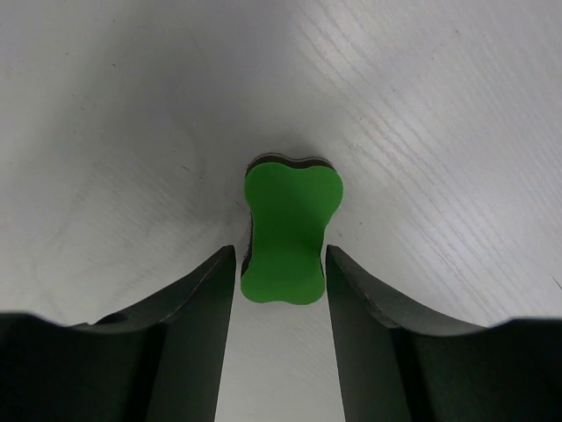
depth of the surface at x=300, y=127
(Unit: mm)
150mm
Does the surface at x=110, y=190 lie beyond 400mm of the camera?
no
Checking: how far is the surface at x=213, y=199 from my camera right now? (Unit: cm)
17cm
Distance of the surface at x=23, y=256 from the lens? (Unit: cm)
18cm
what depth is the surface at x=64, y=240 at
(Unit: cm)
18cm
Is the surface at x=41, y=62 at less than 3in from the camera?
no
